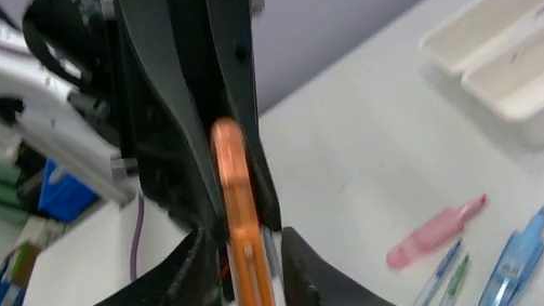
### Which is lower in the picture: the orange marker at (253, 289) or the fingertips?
In the picture, the orange marker at (253, 289) appears lower than the fingertips.

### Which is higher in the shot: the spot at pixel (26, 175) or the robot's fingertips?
The spot at pixel (26, 175) is higher in the shot.

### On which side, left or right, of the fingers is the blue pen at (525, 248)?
Right.

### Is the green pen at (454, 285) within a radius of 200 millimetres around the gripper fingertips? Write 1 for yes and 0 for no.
0

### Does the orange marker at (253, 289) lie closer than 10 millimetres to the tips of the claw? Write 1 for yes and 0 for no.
0

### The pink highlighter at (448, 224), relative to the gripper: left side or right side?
The answer is right.

